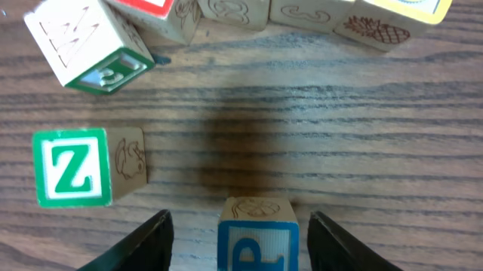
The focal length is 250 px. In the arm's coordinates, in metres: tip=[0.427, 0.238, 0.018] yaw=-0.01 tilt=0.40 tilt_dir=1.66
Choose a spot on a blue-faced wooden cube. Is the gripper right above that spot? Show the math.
Blue-faced wooden cube: at (259, 225)
Spot straight below the gripper: (238, 224)
Gap right in the image ≈ 0.008 m
Gap up in the image ≈ 0.002 m
Image right, in the arm's axes = (cos(yaw), sin(yaw)) = (cos(-0.01), sin(-0.01)) = (1.000, -0.010)
Image up, in the arm's axes = (-sin(yaw), cos(yaw)) = (0.010, 1.000)
Move = gap right × image right + gap up × image up = 0.008 × (1.000, -0.010) + 0.002 × (0.010, 1.000) = (0.008, 0.002) m
Goal = tip + move = (0.427, 0.238) + (0.008, 0.002) = (0.435, 0.240) m
Distance to move = √(0.008² + 0.002²) = 0.008 m
Lined up (within 0.02 m)? 0.008 < 0.02, so yes
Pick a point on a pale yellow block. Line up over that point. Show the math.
Pale yellow block: at (381, 22)
Spot straight below the gripper: (238, 224)
Gap right in the image ≈ 0.052 m
Gap up in the image ≈ 0.078 m
Image right, in the arm's axes = (cos(yaw), sin(yaw)) = (cos(-0.01), sin(-0.01)) = (1.000, -0.010)
Image up, in the arm's axes = (-sin(yaw), cos(yaw)) = (0.010, 1.000)
Move = gap right × image right + gap up × image up = 0.052 × (1.000, -0.010) + 0.078 × (0.010, 1.000) = (0.053, 0.077) m
Goal = tip + move = (0.427, 0.238) + (0.053, 0.077) = (0.480, 0.315) m
Distance to move = √(0.053² + 0.077²) = 0.093 m
Lined up before moving (within 0.02 m)? 0.093 ≥ 0.02, so no
